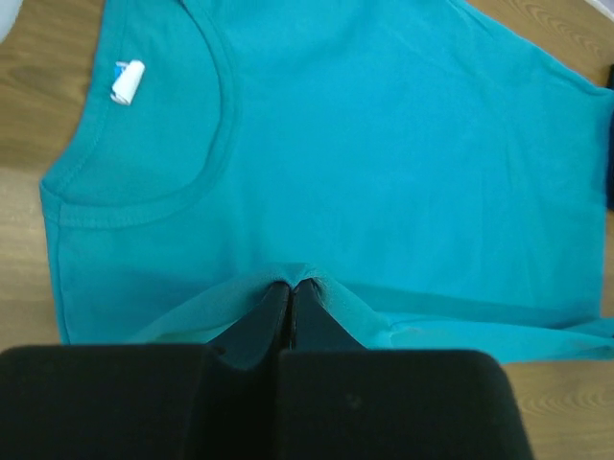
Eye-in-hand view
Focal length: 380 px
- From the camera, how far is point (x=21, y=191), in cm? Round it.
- 22 cm
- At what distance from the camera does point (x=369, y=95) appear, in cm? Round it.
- 33 cm
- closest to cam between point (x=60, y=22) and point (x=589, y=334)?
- point (x=60, y=22)
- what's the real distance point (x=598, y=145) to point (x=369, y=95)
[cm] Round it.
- 36 cm
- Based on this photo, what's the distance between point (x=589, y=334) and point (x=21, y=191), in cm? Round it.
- 54 cm
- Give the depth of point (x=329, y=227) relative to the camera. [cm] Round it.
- 30 cm
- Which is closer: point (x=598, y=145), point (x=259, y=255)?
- point (x=259, y=255)
